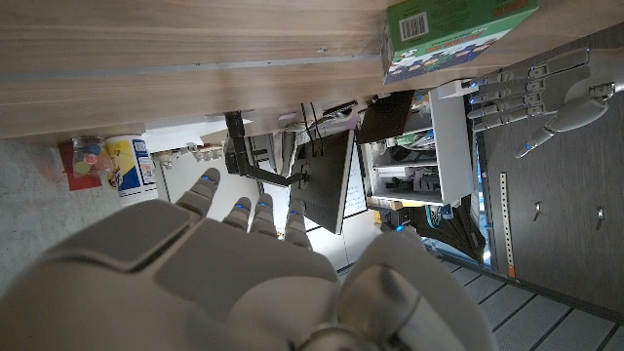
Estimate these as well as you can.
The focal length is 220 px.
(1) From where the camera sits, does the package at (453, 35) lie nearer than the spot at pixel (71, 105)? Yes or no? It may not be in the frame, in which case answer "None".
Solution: Yes.
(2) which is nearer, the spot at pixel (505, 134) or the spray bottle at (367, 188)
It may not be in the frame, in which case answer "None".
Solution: None
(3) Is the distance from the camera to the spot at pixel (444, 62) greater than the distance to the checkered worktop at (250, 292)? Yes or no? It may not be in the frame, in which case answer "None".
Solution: None
